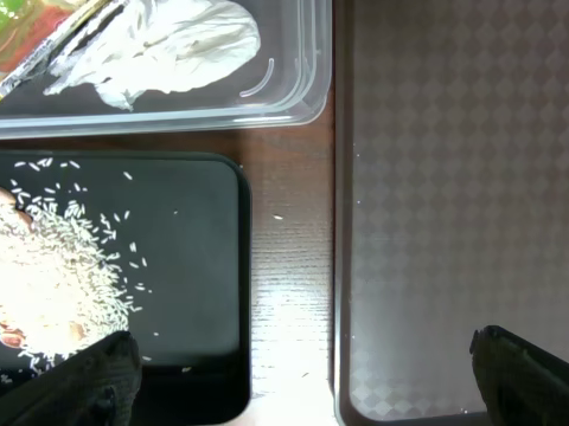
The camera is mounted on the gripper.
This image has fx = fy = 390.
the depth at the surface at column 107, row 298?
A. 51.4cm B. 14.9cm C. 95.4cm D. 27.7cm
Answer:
D. 27.7cm
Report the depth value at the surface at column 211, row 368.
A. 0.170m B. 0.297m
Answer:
B. 0.297m
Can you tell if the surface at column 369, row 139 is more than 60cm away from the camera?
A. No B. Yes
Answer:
A. No
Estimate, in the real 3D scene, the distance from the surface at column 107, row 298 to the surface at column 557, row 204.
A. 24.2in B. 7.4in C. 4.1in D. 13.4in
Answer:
D. 13.4in
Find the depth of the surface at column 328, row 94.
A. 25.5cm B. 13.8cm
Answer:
A. 25.5cm
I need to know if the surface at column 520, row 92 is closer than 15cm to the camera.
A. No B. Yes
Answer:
A. No
